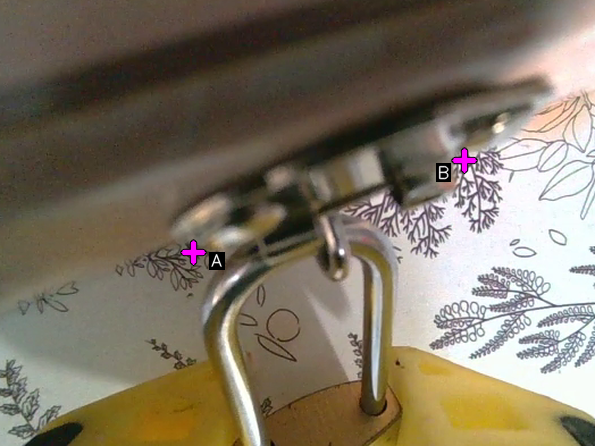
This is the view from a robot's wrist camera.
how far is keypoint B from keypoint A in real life 6.8 cm.
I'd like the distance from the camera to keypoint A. 9.7 cm.
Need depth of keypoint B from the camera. 10.7 cm.
